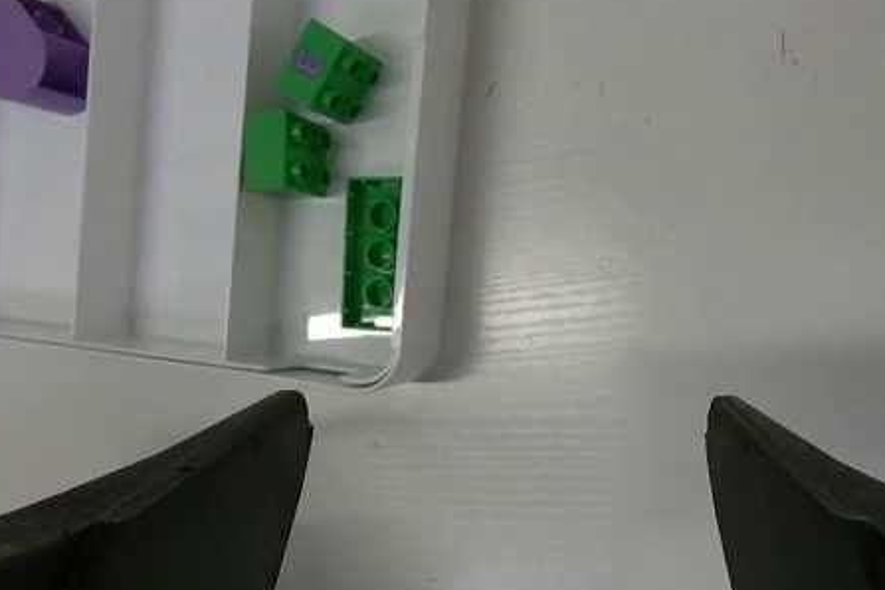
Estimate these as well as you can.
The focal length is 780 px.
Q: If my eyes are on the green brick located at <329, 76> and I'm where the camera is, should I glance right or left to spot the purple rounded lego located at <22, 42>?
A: Left
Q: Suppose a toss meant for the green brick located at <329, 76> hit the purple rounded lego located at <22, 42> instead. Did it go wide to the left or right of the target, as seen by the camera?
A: Left
